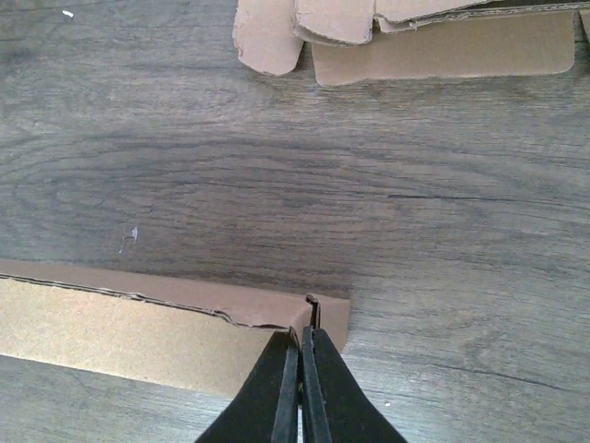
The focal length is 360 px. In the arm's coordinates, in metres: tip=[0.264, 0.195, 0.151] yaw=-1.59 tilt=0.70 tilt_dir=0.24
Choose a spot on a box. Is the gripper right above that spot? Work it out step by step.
Box: pixel (189, 334)
Going straight down, the gripper lands at: (299, 351)
Error right in the image ~ -0.034 m
Error up in the image ~ 0.003 m
Image right, in the arm's axes = (cos(yaw), sin(yaw)) = (cos(-1.59), sin(-1.59)) = (-0.019, -1.000)
Image up, in the arm's axes = (-sin(yaw), cos(yaw)) = (1.000, -0.019)
Move = error right * image right + error up * image up = -0.034 * (-0.019, -1.000) + 0.003 * (1.000, -0.019) = (0.004, 0.034) m
Goal = tip + move = (0.264, 0.195) + (0.004, 0.034) = (0.268, 0.229) m
Length of the move = sqrt(0.004**2 + 0.034**2) = 0.034 m
Lined up (within 0.02 m)? 0.034 >= 0.02, so no
